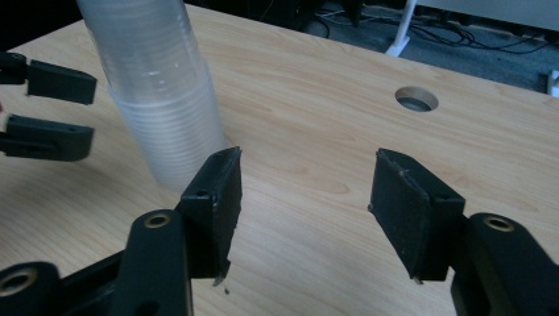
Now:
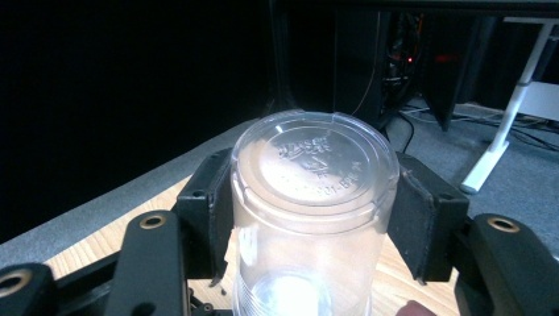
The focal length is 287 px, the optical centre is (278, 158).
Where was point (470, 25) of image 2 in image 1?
out of view
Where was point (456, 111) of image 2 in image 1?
[365, 12]
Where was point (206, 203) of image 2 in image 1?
on the gripper
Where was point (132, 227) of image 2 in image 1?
on the gripper
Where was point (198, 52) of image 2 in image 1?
out of view
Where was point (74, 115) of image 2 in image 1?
out of view
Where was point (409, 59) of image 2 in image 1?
out of view
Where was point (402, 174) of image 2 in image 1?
on the gripper
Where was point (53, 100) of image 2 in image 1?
out of view
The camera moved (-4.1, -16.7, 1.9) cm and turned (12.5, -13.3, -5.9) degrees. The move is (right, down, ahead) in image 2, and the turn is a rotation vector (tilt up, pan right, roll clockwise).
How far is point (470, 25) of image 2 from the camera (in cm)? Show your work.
Match in image 1: out of view, so can't triangulate
Depth by eye ≈ 122.2 cm
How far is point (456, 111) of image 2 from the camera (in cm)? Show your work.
Match in image 1: (365, 12)
Lens distortion: small
Without the rotation = (365, 12) rotated by (-12.5, 13.3, 5.9) degrees = (446, 86)
Shift in y = 86 - 111 = -25 px
Pixels from centre = 86 - 158 = -72 px
Depth = (focal length · move down - pixels from centre · move ahead) / shift = (287 · (-16.7) - (-72) · 1.9) / (-25) = (-4792.9 - (-136.8)) / (-25) = -4656.1 / (-25) = 186.2 cm
